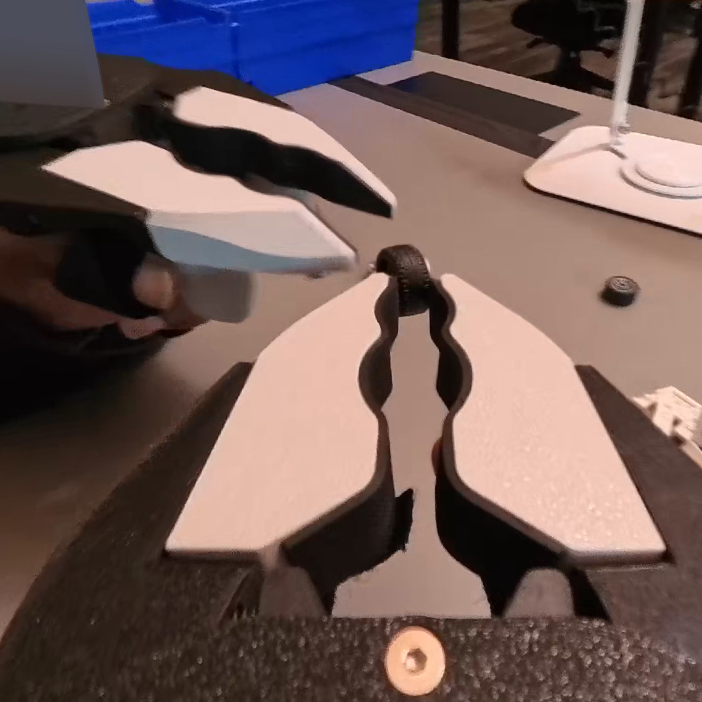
- estimated depth of point (614, 325): 28.7 centimeters
- estimated depth of point (239, 326): 32.9 centimeters
- estimated depth of point (317, 300): 33.8 centimeters
- estimated depth of point (103, 351): 28.8 centimeters
- estimated depth of point (261, 44): 59.1 centimeters
- estimated depth of point (594, 84): 216.9 centimeters
- line length point (594, 84) to point (103, 351): 263.1 centimeters
